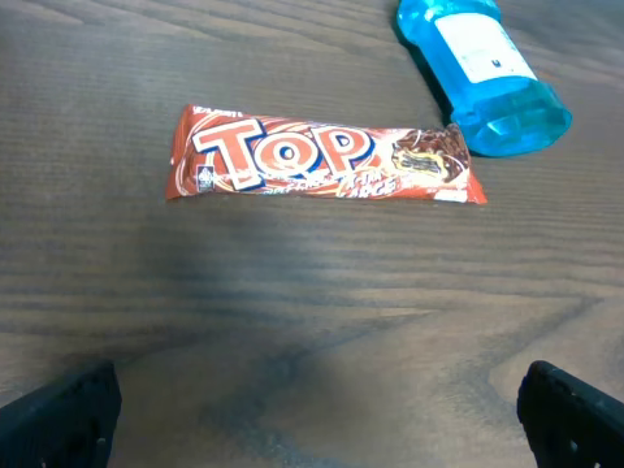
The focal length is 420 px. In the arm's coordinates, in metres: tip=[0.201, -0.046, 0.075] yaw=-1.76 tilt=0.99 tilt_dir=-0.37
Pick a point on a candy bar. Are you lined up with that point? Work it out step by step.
Candy bar: pixel (242, 154)
Spot straight below the gripper: (255, 420)
Offset right in the picture ≈ -0.017 m
Offset up in the picture ≈ 0.118 m
Picture right, in the arm's axes = (cos(yaw), sin(yaw)) = (cos(-1.76), sin(-1.76)) = (-0.188, -0.982)
Picture up, in the arm's axes = (-sin(yaw), cos(yaw)) = (0.982, -0.188)
Move = offset right · picture right + offset up · picture up = -0.017 · (-0.188, -0.982) + 0.118 · (0.982, -0.188) = (0.119, -0.005) m
Target = tip + move = (0.201, -0.046) + (0.119, -0.005) = (0.320, -0.051) m
Distance to move = √(0.119² + (-0.005)²) = 0.119 m
Lined up (within 0.02 m)? 0.119 ≥ 0.02, so no
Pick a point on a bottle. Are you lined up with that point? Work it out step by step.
Bottle: pixel (511, 115)
Spot straight below the gripper: (255, 420)
Offset right in the picture ≈ 0.132 m
Offset up in the picture ≈ 0.165 m
Picture right, in the arm's axes = (cos(yaw), sin(yaw)) = (cos(-1.76), sin(-1.76)) = (-0.188, -0.982)
Picture up, in the arm's axes = (-sin(yaw), cos(yaw)) = (0.982, -0.188)
Move = offset right · picture right + offset up · picture up = 0.132 · (-0.188, -0.982) + 0.165 · (0.982, -0.188) = (0.137, -0.161) m
Target = tip + move = (0.201, -0.046) + (0.137, -0.161) = (0.338, -0.207) m
Distance to move = √(0.137² + (-0.161)²) = 0.211 m
Lined up (within 0.02 m)? 0.211 ≥ 0.02, so no
